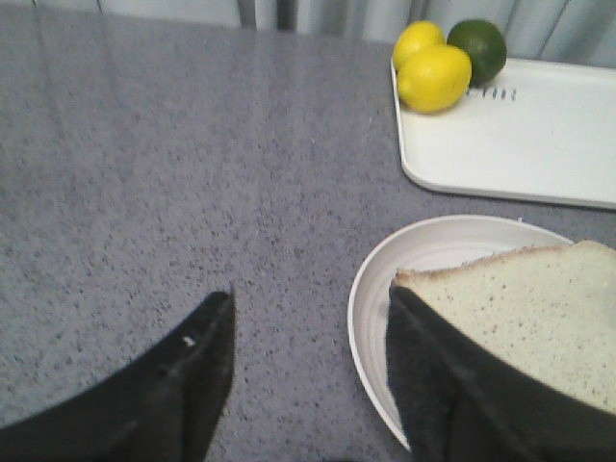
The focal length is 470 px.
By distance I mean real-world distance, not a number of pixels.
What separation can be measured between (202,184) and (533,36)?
0.493m

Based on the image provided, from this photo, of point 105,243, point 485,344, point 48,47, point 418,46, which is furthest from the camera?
point 48,47

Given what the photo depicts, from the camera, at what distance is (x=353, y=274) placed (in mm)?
337

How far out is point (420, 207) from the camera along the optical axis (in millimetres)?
392

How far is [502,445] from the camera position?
0.063 meters

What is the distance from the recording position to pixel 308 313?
310mm

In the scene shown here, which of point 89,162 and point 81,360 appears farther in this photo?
point 89,162

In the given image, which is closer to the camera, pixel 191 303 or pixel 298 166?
pixel 191 303

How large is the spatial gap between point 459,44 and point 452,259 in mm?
287

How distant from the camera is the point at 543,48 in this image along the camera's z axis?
0.638 m

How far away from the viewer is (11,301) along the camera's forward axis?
302 millimetres

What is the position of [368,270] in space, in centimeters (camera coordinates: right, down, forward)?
(3.9, 4.0, 30.7)

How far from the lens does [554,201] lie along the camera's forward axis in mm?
396

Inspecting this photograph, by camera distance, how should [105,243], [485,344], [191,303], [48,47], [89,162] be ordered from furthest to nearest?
[48,47] > [89,162] > [105,243] > [191,303] > [485,344]

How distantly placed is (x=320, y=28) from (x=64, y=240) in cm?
47.2

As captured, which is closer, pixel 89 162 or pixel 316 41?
pixel 89 162

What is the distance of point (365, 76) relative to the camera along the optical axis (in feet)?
1.837

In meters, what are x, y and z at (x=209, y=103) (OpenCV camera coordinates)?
(-0.104, -0.110, 0.493)

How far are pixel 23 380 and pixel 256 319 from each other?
0.133 metres

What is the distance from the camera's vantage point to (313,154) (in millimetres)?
437

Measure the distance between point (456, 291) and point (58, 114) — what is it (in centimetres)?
40.1

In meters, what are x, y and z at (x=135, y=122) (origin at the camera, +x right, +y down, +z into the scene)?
(-0.167, -0.084, 0.457)
